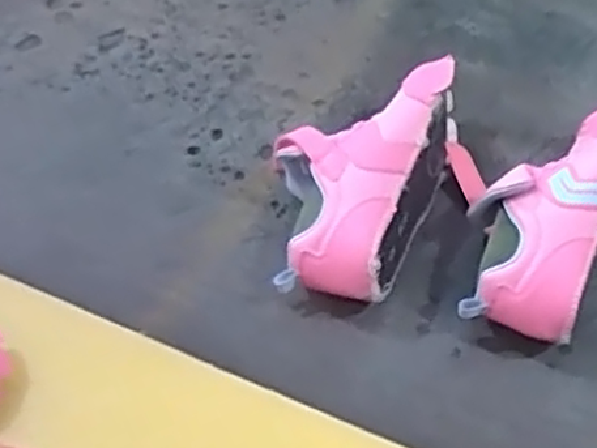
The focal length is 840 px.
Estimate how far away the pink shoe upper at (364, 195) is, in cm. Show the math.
Edges: (451, 57), (277, 287)
Real size ≈ 23.1 cm
Apparent size = √((451 − 277)² + (287 − 57)²) = 288 px
Distance from the camera = focal length × real size ÷ apparent size = 840 × 23.1 ÷ 288 = 67.4 cm
